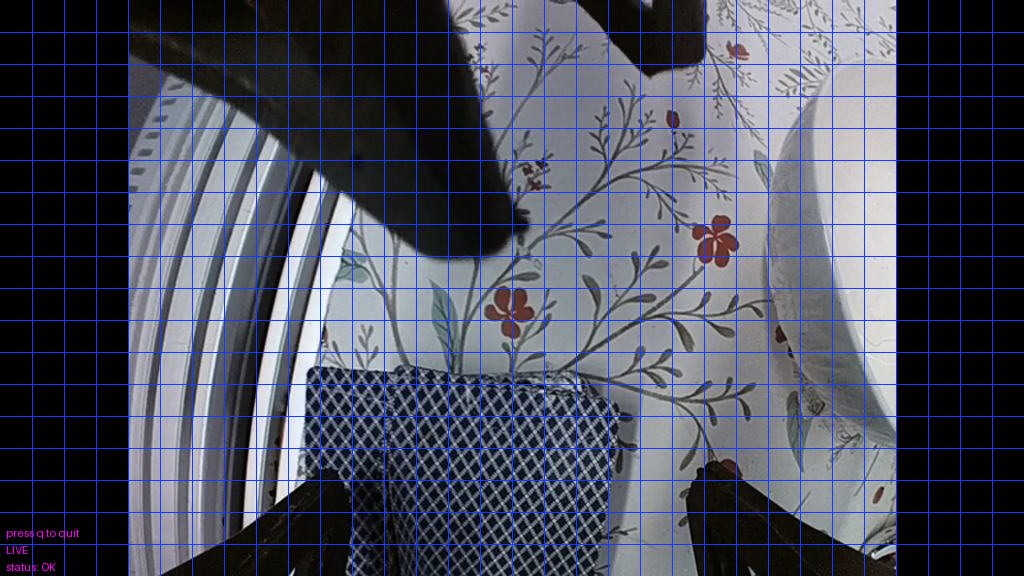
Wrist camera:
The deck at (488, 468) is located 1.2 cm from the end effector's fingertips.
